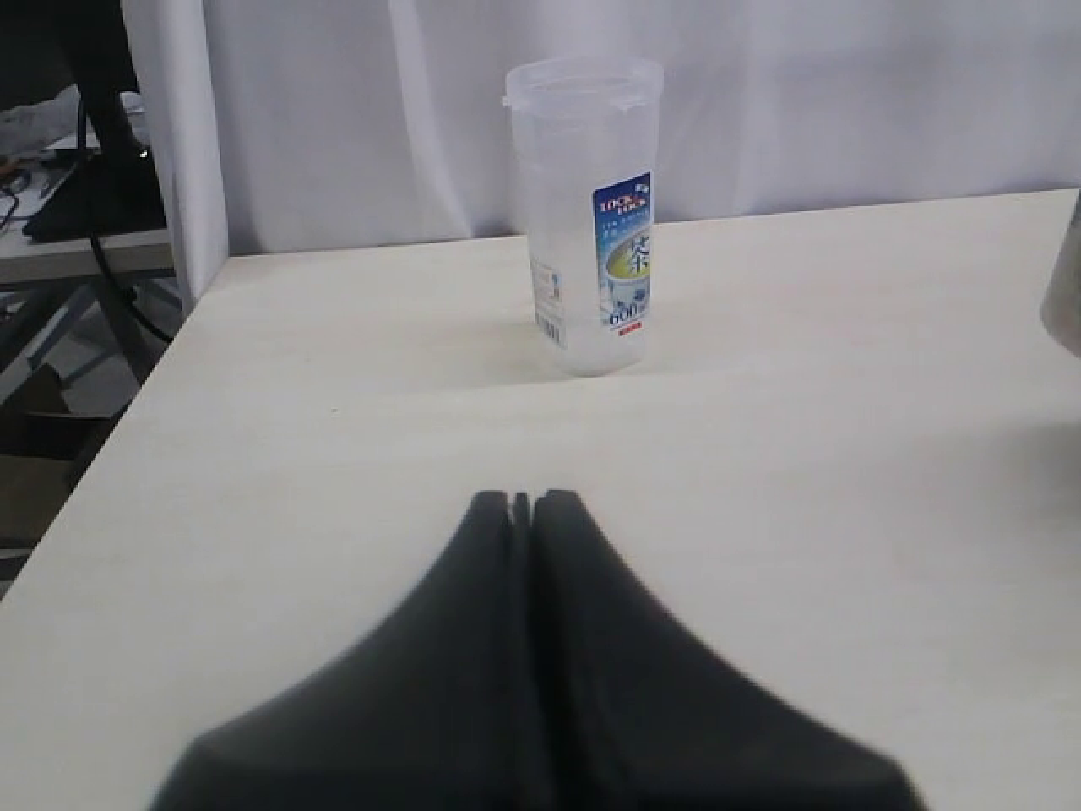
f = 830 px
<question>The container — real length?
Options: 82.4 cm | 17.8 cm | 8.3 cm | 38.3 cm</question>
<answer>17.8 cm</answer>
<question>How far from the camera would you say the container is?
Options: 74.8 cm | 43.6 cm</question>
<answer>43.6 cm</answer>
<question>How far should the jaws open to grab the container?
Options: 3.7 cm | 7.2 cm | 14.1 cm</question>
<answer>7.2 cm</answer>
